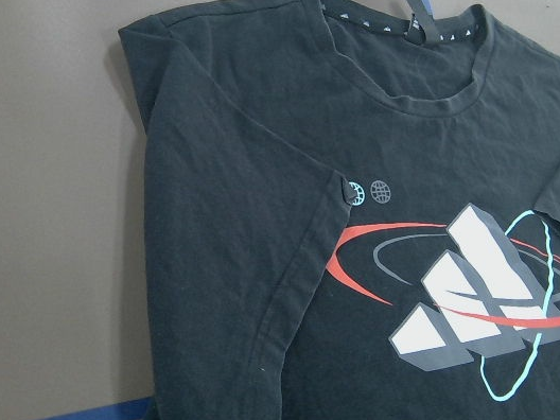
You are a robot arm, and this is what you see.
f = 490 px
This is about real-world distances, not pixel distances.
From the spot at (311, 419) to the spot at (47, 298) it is 16.0 cm.
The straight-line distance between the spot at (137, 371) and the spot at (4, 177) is 12.8 cm.
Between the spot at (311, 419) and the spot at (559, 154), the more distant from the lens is the spot at (559, 154).
